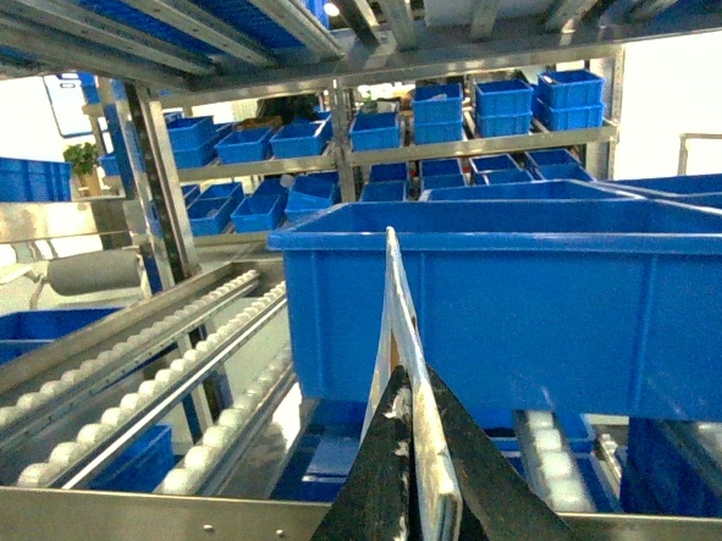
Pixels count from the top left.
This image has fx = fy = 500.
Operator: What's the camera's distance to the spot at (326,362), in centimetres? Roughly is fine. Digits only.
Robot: 49
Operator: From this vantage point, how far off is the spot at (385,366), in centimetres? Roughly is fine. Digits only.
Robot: 15
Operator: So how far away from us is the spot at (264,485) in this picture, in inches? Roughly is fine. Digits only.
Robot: 19
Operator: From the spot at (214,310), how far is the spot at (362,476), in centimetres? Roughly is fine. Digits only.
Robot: 98
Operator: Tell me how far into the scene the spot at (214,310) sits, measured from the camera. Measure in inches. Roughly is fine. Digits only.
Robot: 39
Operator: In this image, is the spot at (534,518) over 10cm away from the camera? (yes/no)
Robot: no
